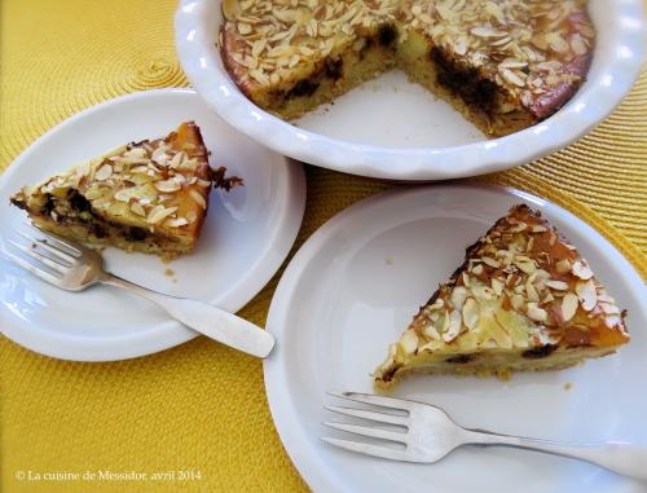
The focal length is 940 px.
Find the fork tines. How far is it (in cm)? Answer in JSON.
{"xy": [372, 430], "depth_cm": 44.8}
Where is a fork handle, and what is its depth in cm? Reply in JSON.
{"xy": [206, 318], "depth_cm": 47.7}
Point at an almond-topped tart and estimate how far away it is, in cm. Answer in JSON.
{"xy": [511, 309], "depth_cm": 46.0}
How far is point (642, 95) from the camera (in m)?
0.574
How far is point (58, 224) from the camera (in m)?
0.526
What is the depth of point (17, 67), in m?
0.622
